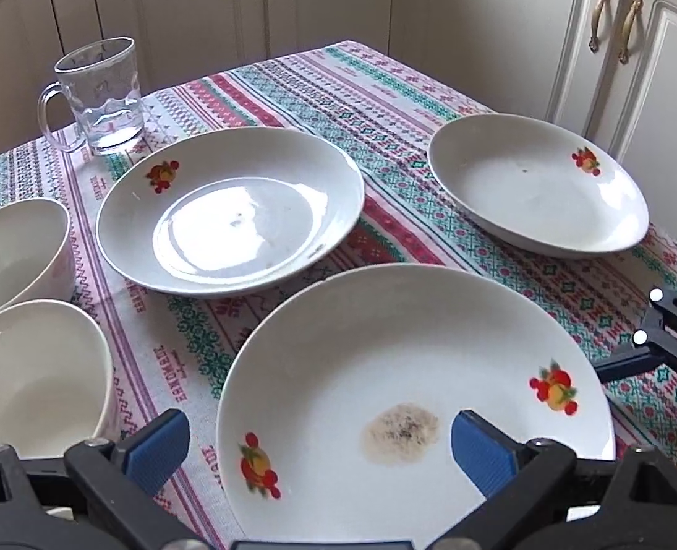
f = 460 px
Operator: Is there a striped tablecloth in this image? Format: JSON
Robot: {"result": true}
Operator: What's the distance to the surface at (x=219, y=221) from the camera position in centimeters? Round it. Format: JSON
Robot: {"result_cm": 32}
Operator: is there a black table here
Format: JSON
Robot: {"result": false}
